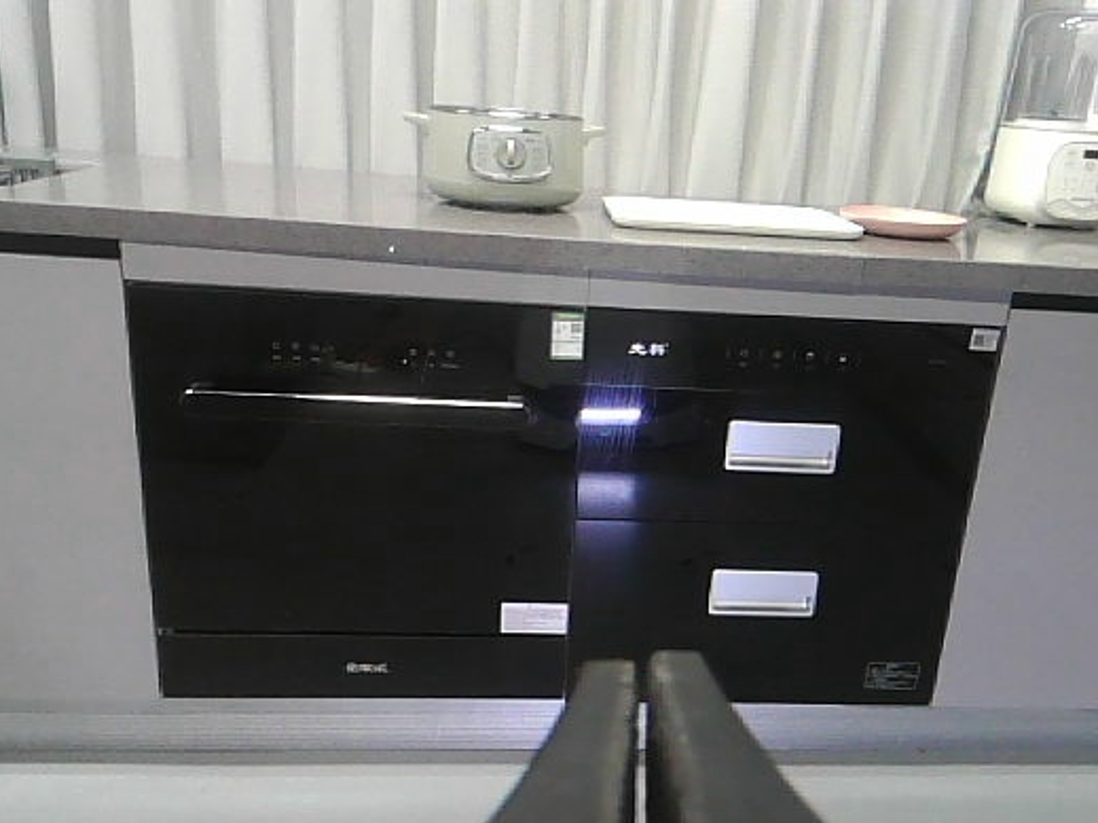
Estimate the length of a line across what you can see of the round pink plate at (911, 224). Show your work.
Real size ≈ 17.3 cm
Opposite edges: (846, 218), (962, 229)
Size in the image = √((962 - 846)² + (229 - 218)²) = 117 px
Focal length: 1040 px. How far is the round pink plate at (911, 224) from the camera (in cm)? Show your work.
Distance from the camera = focal length × real size / size in the image = 1040 × 17.3 / 117 = 153.8 cm
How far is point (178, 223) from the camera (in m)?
1.30
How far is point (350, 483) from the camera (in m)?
1.44
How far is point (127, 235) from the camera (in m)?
1.30
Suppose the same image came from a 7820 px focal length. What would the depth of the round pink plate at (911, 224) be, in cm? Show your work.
Distance from the camera = focal length × real size / size in the image = 7820 × 17.3 / 117 = 1156.3 cm
